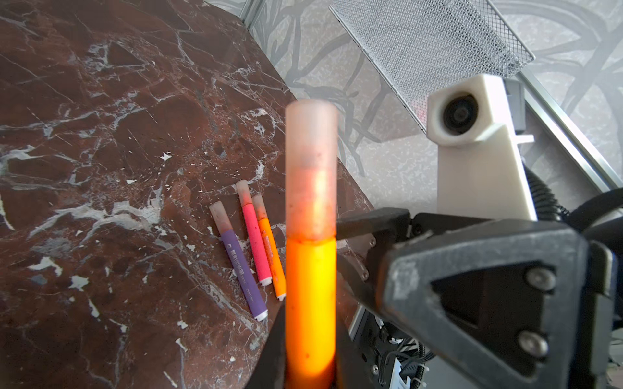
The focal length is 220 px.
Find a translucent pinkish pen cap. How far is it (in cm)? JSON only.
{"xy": [217, 209], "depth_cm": 25.9}
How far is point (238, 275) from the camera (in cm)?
24.1
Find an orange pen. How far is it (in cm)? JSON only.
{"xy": [312, 116], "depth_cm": 5.8}
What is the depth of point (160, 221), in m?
0.223
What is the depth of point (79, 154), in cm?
20.7
